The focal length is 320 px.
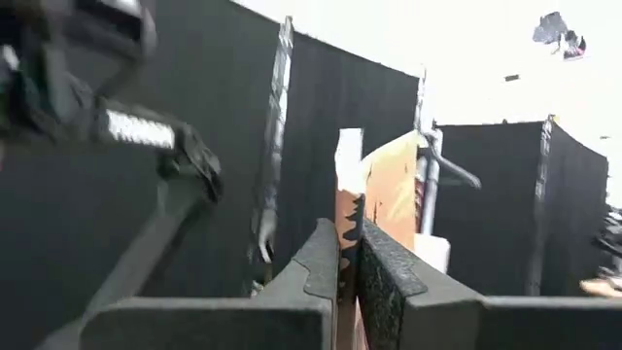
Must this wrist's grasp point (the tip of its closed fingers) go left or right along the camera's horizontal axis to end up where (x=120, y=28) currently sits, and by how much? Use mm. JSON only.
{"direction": "left", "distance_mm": 113}

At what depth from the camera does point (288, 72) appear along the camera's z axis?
4.416 ft

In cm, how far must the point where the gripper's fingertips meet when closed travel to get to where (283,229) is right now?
129.2

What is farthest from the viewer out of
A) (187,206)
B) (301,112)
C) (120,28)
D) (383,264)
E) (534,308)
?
(301,112)

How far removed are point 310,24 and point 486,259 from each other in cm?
209.7

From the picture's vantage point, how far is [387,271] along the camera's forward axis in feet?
0.220

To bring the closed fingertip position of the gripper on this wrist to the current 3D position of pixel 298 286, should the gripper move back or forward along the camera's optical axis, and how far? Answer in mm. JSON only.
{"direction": "back", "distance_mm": 48}

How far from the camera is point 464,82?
3.048 m

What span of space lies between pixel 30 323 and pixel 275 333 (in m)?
1.288

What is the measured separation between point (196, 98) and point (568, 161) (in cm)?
273.3

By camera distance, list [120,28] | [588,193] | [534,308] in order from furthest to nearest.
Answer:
[588,193] > [120,28] > [534,308]

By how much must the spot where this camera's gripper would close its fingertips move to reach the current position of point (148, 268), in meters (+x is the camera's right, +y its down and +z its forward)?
(-0.206, 0.091, 0.262)

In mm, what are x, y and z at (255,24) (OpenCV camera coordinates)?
(-234, -617, 1270)

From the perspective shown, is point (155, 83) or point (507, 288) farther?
point (507, 288)

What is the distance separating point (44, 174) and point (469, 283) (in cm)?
265.2

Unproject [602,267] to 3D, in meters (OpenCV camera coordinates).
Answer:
(2.527, 0.797, 2.719)

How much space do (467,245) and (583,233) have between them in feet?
3.764

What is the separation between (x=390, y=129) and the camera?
159.9cm

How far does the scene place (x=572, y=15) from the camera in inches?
117.50

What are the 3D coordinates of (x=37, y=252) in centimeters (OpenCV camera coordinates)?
(-81.6, 22.5, 92.2)

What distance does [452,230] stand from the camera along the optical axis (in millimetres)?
2519

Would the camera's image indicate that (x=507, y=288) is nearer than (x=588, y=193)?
Yes

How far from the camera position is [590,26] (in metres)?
2.910

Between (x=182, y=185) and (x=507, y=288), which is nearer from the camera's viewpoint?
(x=182, y=185)

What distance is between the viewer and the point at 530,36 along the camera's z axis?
10.451 ft

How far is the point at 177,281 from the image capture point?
3.687ft

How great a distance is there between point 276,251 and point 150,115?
1.096 meters
